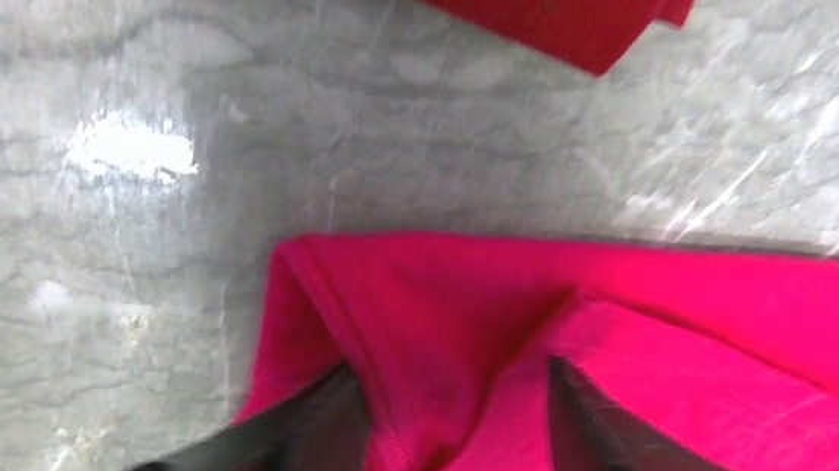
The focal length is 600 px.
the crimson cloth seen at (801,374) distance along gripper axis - 2.3 centimeters.
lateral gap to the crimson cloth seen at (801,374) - 10.9 centimeters to the right.
